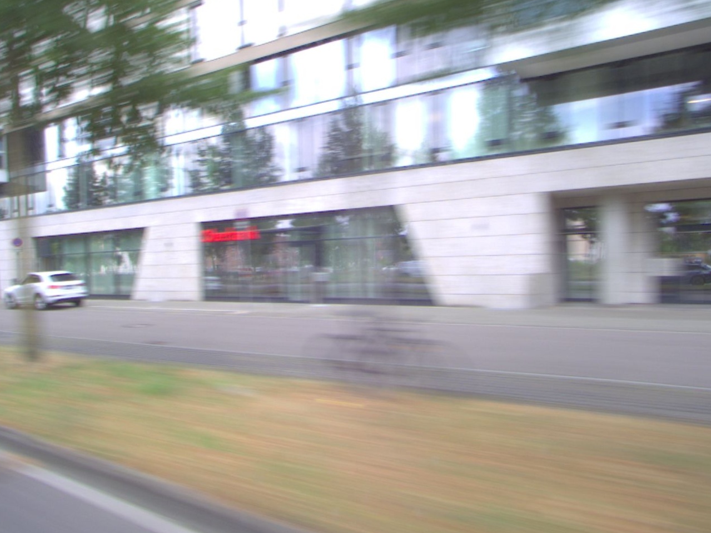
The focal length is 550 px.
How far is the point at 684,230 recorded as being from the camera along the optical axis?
17084 millimetres

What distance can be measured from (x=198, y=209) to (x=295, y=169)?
5628 millimetres

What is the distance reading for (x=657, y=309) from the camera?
1586 cm

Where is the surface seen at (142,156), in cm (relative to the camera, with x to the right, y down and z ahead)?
(-419, -207, 1066)

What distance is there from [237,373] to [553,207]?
13844 mm

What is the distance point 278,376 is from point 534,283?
37.2 ft

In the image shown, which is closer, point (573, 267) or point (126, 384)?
point (126, 384)

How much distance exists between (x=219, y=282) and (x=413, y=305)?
33.0ft

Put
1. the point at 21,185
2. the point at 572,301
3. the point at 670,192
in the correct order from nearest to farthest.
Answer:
the point at 21,185
the point at 670,192
the point at 572,301

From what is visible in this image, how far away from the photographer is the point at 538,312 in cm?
1586

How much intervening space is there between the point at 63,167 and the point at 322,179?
18149 millimetres

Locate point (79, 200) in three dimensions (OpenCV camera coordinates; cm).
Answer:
(-1526, -350, 2986)

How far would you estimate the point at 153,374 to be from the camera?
24.1 ft

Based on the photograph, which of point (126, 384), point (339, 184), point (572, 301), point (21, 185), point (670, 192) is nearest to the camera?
point (126, 384)

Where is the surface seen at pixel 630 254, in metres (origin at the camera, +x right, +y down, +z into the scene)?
(8.76, -0.35, 17.69)

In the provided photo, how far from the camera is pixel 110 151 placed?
9.90 m

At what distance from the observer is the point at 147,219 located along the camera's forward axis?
26663 millimetres

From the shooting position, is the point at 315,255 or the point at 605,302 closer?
the point at 605,302

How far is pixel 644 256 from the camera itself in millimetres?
17473

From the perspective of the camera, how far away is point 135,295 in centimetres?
2720

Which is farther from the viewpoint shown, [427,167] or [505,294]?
[427,167]

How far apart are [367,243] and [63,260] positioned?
99.4ft

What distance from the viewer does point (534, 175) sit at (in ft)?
56.0
